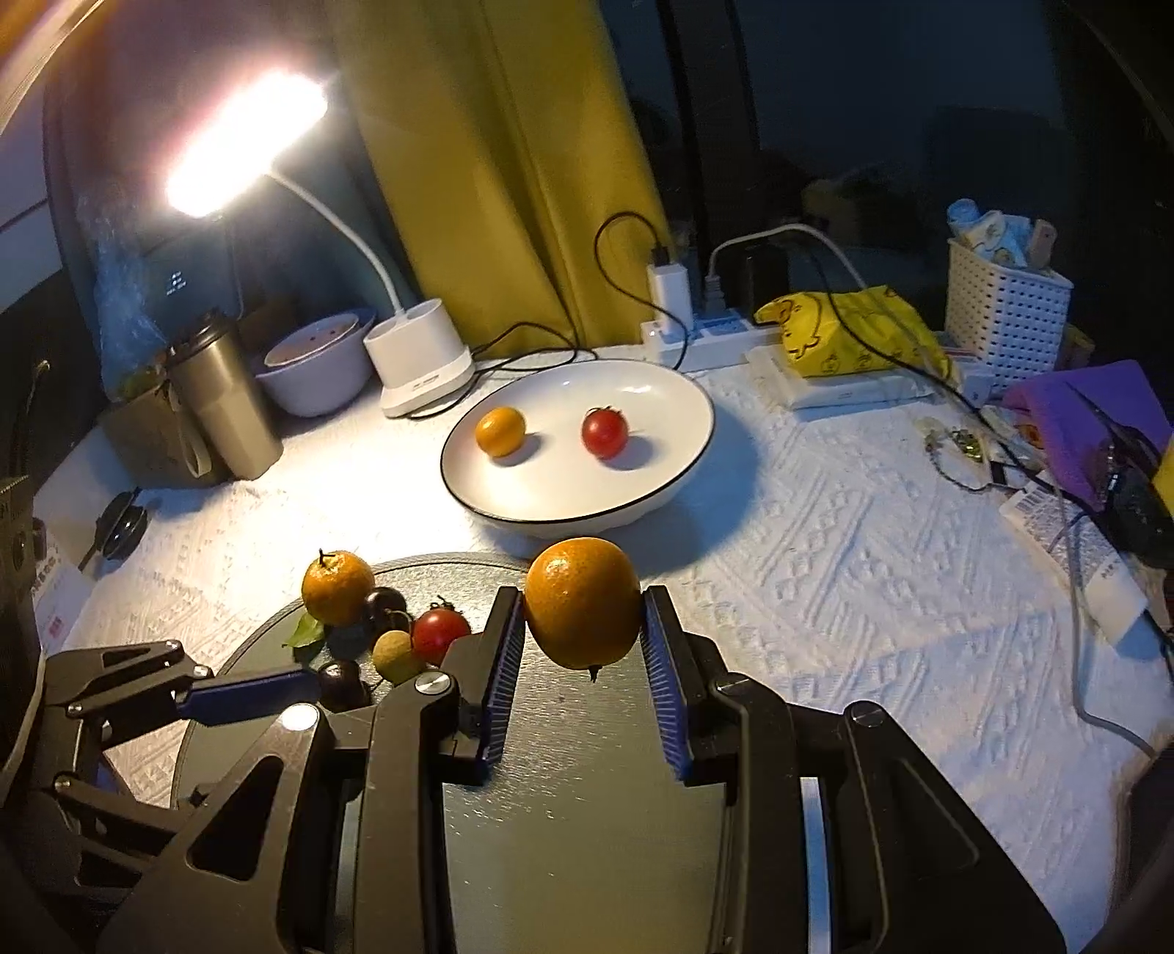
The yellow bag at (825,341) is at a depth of 0.271 meters.
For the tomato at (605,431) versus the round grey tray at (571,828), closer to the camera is the round grey tray.
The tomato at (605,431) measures 0.030 meters across.
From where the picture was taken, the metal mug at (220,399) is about 0.316 meters away.
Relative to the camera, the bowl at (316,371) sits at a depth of 0.390 meters.
